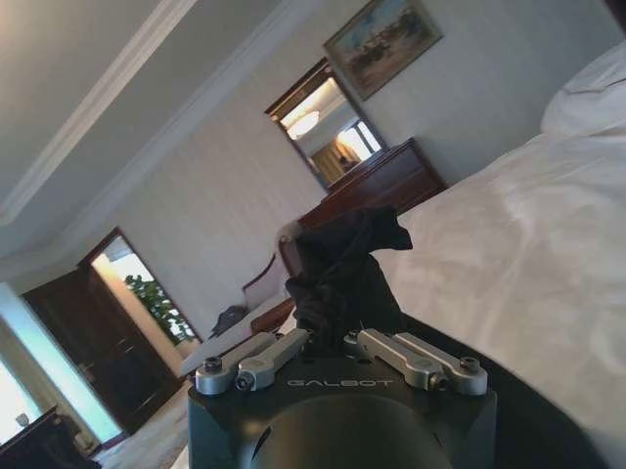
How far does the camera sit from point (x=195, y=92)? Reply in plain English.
362 centimeters from the camera.
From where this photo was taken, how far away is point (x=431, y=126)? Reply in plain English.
It's roughly 325 centimeters from the lens.
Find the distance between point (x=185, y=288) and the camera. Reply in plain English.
Its depth is about 441 centimeters.
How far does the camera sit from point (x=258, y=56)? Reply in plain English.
It's 352 centimeters away.
